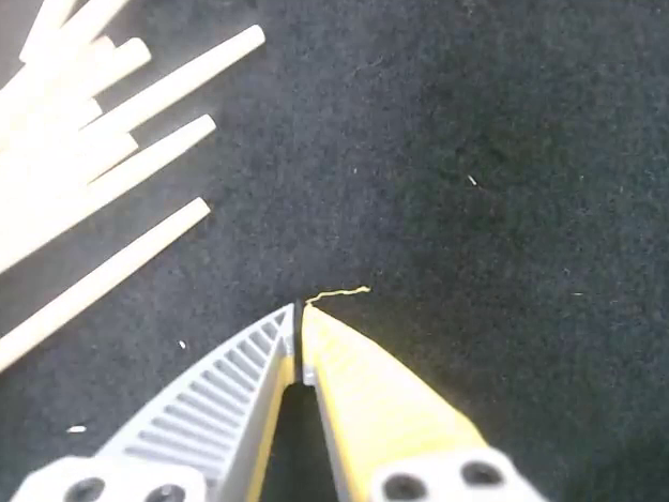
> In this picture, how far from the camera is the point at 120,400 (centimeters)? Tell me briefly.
The z-distance from the camera to the point at 120,400 is 12.2 cm.
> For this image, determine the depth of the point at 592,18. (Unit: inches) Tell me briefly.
The point at 592,18 has a depth from the camera of 6.0 in.
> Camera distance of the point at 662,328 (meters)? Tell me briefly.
The camera is separated from the point at 662,328 by 0.160 m.
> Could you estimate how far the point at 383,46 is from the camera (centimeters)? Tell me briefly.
Looking through the camera, the point at 383,46 is about 13.7 cm away.
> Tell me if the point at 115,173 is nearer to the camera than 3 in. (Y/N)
N.
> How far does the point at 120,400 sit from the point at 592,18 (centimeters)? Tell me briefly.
The straight-line distance between the point at 592,18 and the point at 120,400 is 17.5 cm.
